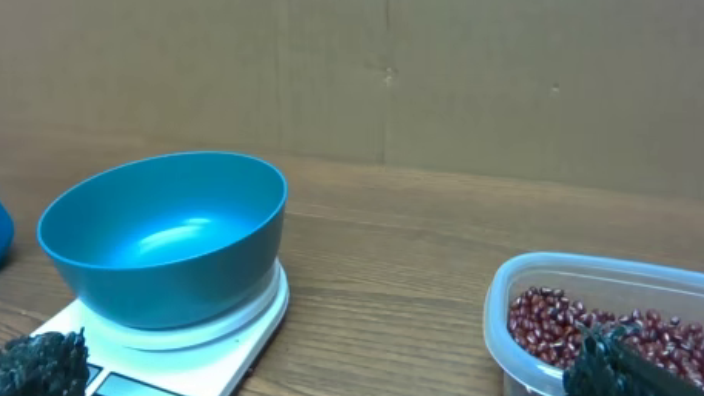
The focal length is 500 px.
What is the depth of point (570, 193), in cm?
56.8
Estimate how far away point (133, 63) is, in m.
0.743
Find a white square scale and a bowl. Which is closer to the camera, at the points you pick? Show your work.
White square scale: pixel (168, 373), depth ~ 31.1 cm
Bowl: pixel (160, 233), depth ~ 42.0 cm
Compare the depths: 31.1 < 42.0
Closer to the camera: white square scale
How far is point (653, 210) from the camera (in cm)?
52.9
